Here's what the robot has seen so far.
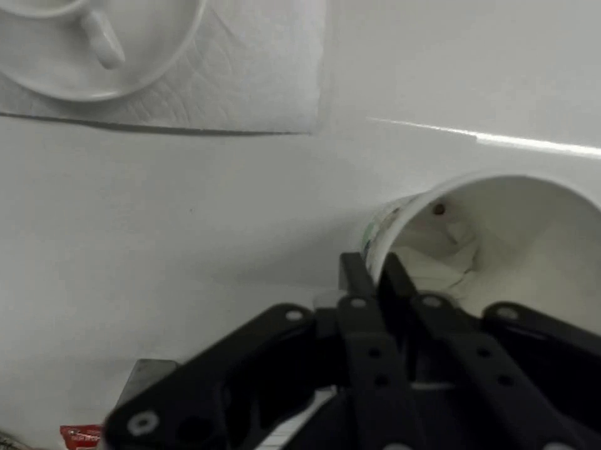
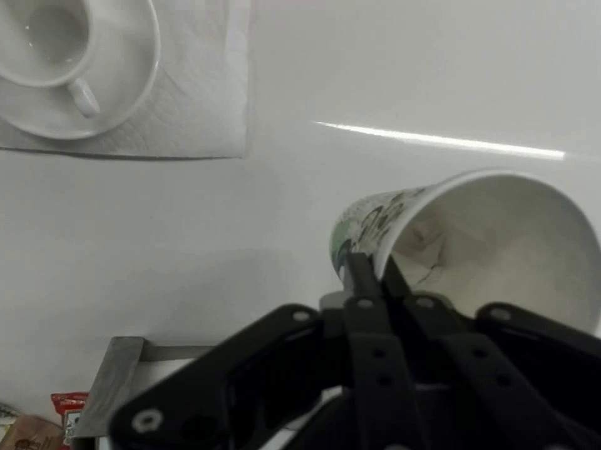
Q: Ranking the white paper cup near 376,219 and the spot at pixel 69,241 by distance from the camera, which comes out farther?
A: spot at pixel 69,241
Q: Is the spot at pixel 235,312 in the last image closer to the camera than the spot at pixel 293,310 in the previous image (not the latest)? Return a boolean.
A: false
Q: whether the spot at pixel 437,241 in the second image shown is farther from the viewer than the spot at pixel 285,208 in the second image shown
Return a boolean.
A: false
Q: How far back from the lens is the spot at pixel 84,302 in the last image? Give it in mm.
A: 328
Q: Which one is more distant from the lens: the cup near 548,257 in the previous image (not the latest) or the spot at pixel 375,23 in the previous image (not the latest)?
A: spot at pixel 375,23 in the previous image (not the latest)
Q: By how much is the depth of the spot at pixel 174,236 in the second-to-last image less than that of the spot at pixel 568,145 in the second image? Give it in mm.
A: 113
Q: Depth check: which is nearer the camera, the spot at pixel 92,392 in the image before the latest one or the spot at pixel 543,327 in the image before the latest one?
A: spot at pixel 543,327 in the image before the latest one
